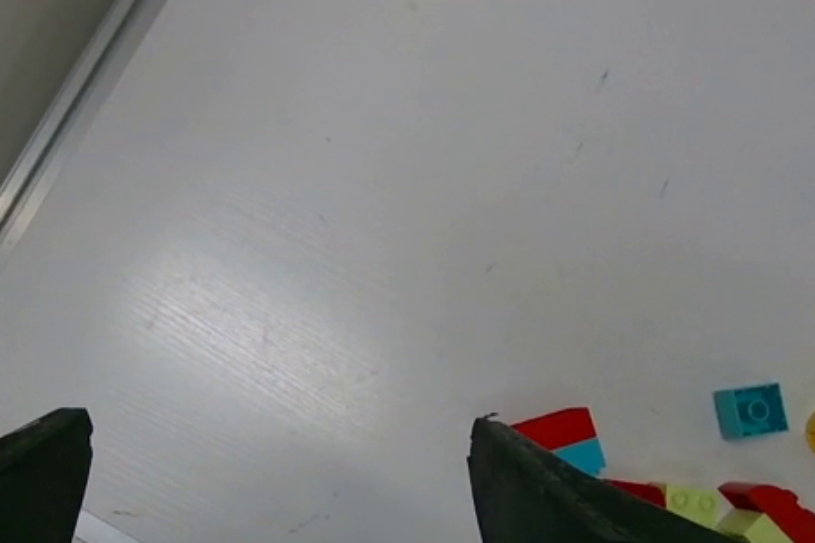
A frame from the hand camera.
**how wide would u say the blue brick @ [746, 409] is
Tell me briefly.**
Just about 41 mm.

